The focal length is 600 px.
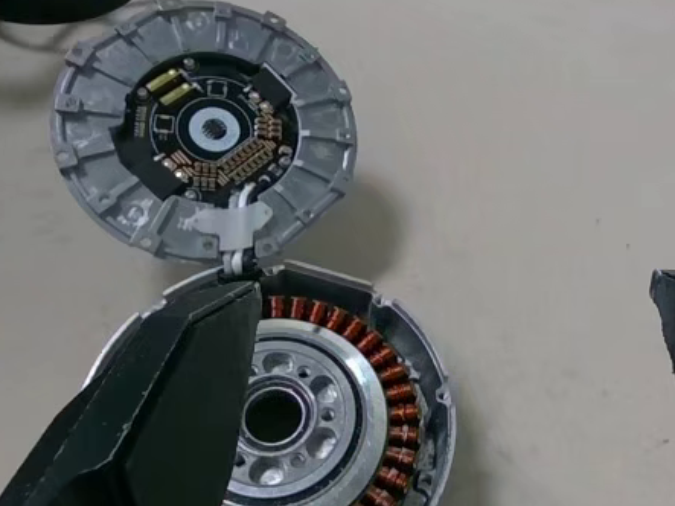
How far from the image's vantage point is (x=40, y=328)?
0.20 m

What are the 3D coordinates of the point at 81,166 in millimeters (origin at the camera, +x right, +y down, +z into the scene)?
(-74, -25, 179)

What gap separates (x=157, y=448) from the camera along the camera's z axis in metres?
0.07

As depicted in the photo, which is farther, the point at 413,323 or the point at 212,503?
the point at 413,323

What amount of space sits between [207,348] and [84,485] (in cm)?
2.4

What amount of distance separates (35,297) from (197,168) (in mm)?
73

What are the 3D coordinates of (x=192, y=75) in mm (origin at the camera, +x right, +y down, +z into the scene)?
(-46, -57, 194)

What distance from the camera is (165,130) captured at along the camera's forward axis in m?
0.19

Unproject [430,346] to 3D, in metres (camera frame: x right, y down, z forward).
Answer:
(0.027, 0.027, 0.172)

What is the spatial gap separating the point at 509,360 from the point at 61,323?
14.8cm

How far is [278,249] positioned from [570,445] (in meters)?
0.11

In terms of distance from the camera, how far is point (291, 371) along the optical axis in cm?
16.9

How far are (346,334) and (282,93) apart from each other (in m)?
0.08

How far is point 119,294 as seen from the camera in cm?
21.2

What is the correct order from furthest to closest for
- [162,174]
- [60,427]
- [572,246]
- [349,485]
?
[572,246]
[162,174]
[349,485]
[60,427]

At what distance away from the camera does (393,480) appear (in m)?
0.15

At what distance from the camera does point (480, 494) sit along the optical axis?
174mm

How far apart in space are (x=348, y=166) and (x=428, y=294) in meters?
0.06

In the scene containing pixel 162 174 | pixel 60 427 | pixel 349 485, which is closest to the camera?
pixel 60 427

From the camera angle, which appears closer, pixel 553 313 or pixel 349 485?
pixel 349 485

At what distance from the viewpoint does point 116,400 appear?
0.07 m

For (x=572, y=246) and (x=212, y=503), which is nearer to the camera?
(x=212, y=503)

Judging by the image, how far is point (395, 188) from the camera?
0.25 meters
